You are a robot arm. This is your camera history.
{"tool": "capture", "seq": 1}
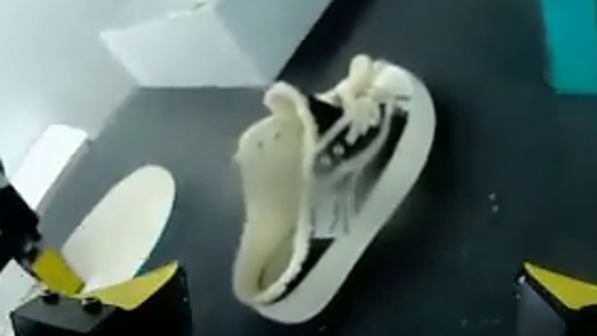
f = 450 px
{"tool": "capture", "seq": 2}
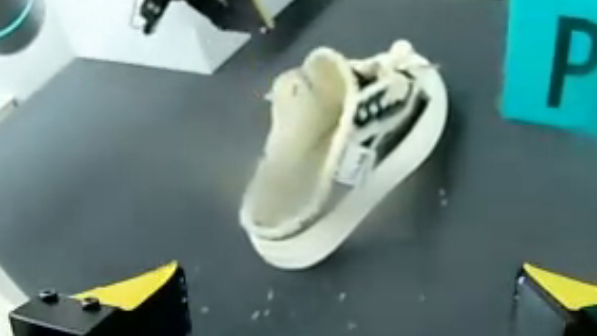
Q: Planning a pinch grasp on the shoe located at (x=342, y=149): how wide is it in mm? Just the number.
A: 143
